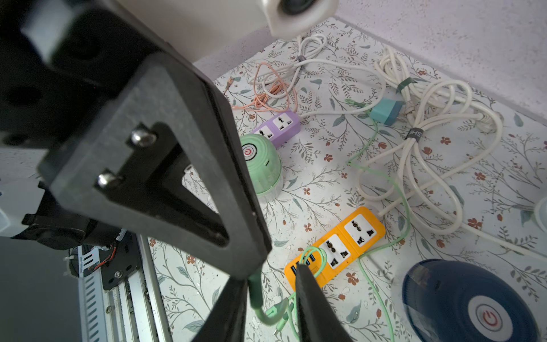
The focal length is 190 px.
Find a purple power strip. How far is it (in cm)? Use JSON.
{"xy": [280, 128], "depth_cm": 40.2}
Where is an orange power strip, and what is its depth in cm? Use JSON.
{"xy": [359, 230], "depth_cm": 28.8}
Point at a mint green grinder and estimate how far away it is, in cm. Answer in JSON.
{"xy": [263, 159], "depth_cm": 27.9}
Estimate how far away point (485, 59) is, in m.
0.390
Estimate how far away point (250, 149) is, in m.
0.289
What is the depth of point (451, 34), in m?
0.412
